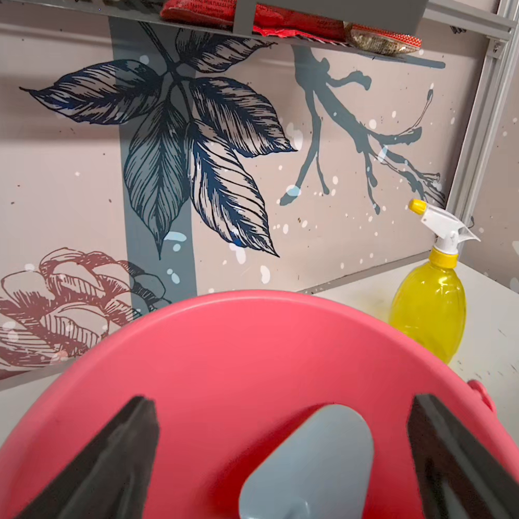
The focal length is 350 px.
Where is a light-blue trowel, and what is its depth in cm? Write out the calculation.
Position in the image: (309, 468)
Endpoints: (258, 467), (371, 467)
Size in the image = 371 − 258 = 113 px
Real size ≈ 7.2 cm
Distance from the camera = focal length × real size ÷ size in the image = 350 × 7.2 ÷ 113 = 22.3 cm
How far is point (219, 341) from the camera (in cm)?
22.7
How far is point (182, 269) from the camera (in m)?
0.488
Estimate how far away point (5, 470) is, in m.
0.126
